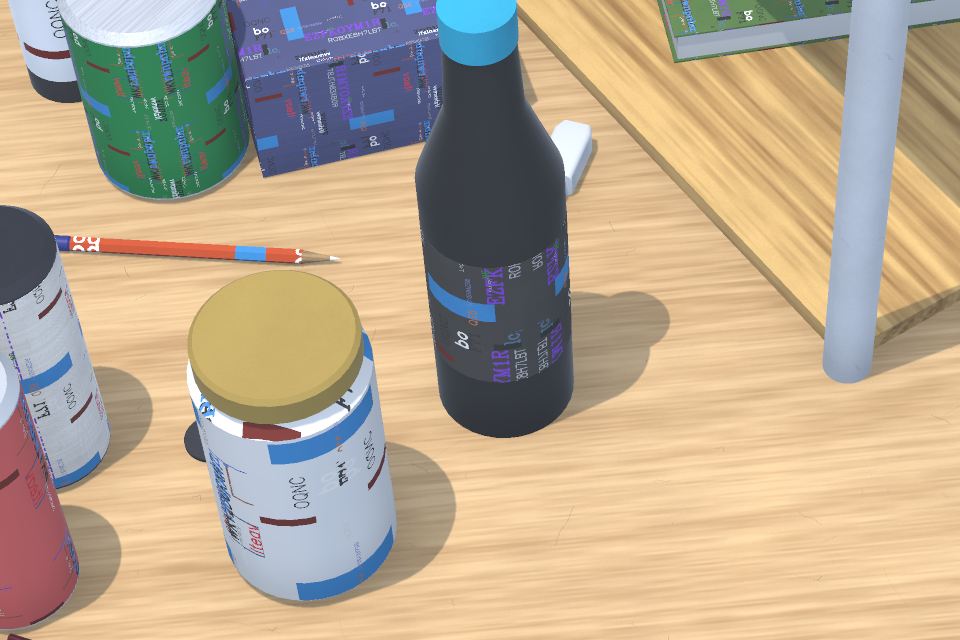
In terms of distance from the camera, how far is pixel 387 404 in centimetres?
110.0

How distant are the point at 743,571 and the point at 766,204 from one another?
7.69 inches

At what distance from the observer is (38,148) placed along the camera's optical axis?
120.9cm

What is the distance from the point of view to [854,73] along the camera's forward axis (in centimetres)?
94.9

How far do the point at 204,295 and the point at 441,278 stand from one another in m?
0.171

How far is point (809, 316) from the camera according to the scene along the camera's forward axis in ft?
3.644

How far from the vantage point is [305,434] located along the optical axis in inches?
37.20

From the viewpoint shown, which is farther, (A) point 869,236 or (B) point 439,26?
(A) point 869,236

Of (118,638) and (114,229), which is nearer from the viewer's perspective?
(118,638)

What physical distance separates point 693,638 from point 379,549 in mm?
134

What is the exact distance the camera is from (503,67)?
3.063 feet

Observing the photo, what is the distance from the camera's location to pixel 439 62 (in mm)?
1159

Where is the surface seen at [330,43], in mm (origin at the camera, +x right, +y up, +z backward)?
(-69, 127, -1147)

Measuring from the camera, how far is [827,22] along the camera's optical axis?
3.951 feet

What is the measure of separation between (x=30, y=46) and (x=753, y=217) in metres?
0.357

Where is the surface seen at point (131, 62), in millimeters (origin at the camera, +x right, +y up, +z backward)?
(-155, 114, -1107)

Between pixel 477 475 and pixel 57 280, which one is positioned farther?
pixel 477 475
